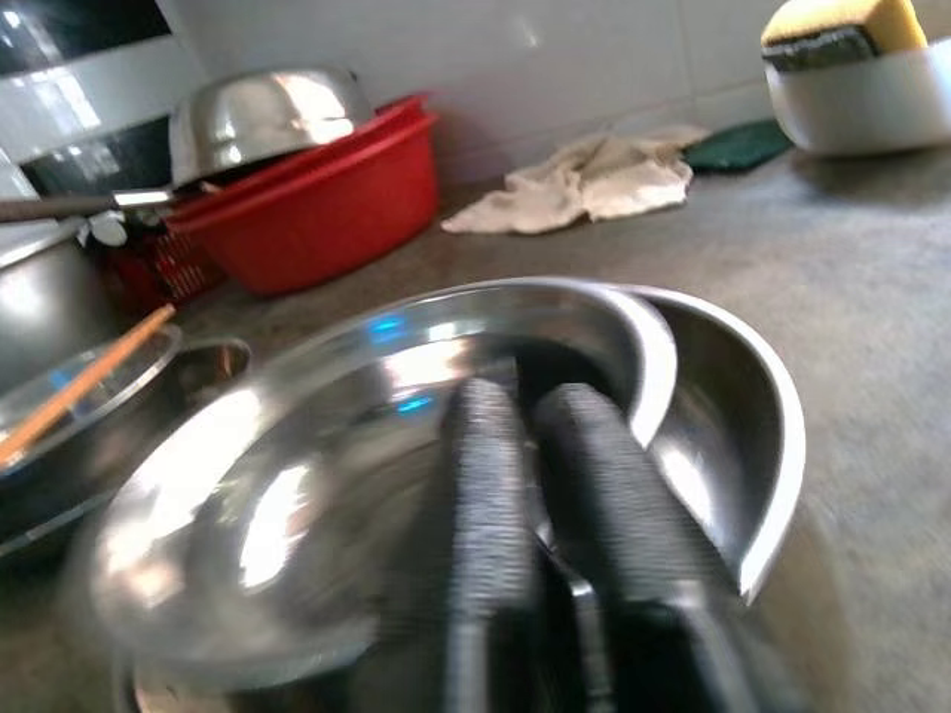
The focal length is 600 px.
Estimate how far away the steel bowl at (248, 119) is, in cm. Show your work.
Actual size ≈ 17.0 cm
Edge pixels: (170, 143), (357, 86)
Size in pixels = sqrt((357 - 170)^2 + (143 - 86)^2) = 195 px
Depth = focal length * actual size / size in pixels = 600 * 17.0 / 195 = 52.3 cm
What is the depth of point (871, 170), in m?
0.32
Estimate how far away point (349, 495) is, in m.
0.20
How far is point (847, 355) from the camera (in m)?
0.19
